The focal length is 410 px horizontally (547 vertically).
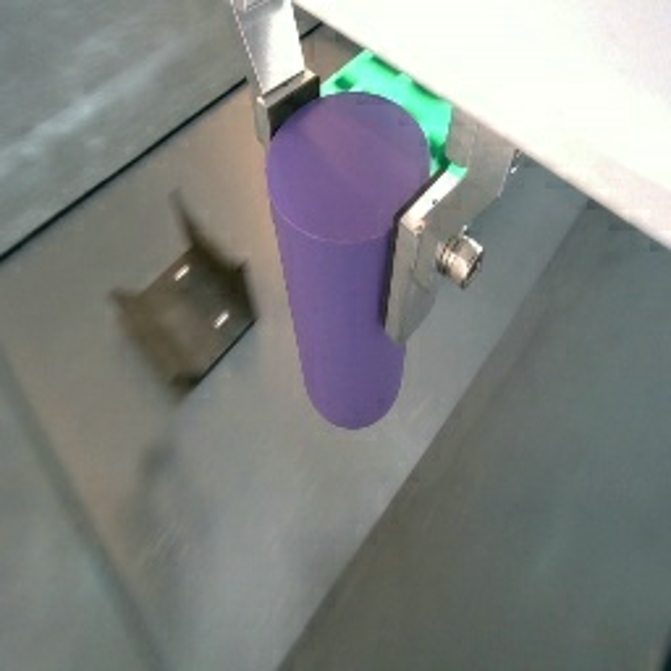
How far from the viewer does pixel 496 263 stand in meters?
0.49

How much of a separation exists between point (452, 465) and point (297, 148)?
0.28 m

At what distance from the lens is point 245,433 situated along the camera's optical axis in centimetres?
40.6

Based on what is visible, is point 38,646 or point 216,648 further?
point 216,648

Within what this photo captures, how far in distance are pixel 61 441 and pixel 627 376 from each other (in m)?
0.50

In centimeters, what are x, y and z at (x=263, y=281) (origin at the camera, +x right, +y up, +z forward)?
(-7.7, 4.8, 48.6)

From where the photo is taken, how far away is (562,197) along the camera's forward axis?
52.9cm

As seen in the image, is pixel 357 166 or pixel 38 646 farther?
pixel 38 646

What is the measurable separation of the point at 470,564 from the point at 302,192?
0.766ft

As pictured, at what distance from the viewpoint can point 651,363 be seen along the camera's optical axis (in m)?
0.29

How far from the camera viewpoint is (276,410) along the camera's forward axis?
0.42m

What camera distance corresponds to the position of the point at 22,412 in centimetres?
42.2

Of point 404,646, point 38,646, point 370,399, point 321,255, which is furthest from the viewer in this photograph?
point 38,646

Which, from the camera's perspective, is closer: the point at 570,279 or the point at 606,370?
the point at 606,370

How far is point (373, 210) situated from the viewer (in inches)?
4.44

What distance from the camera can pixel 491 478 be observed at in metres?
0.31

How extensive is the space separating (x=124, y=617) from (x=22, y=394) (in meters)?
0.23

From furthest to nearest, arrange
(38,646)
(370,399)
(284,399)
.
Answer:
(284,399) > (38,646) > (370,399)

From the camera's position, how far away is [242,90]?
0.65m

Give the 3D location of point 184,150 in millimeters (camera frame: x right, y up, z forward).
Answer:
(-208, 202, 593)

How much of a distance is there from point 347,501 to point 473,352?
181 millimetres

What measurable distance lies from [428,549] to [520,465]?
0.270 feet

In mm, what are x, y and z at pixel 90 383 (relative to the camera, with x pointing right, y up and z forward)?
(-255, -39, 435)
